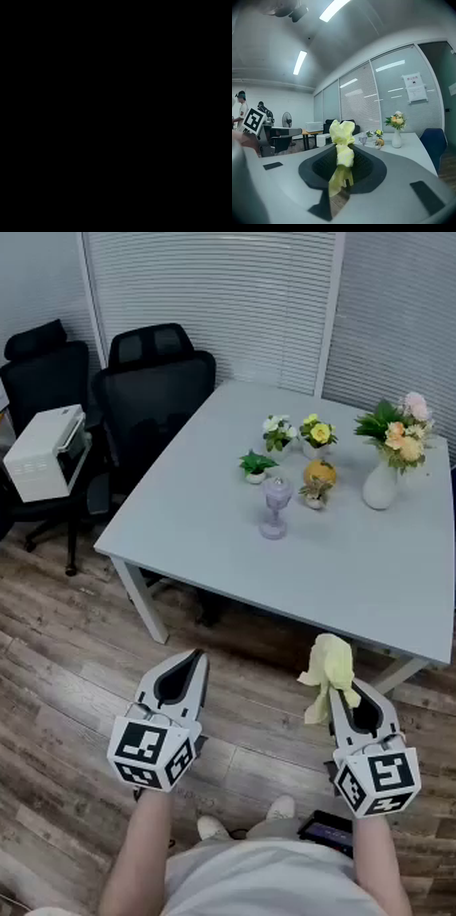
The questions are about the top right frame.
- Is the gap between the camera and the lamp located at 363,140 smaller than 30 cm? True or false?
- false
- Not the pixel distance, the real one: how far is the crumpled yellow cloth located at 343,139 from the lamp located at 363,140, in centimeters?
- approximately 51.9 cm
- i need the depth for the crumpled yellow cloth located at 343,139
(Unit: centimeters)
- approximately 10.3 cm
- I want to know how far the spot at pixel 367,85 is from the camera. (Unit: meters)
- approximately 1.380 m
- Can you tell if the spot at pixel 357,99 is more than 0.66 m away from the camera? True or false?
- true
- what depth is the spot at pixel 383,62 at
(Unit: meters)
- approximately 1.092 m
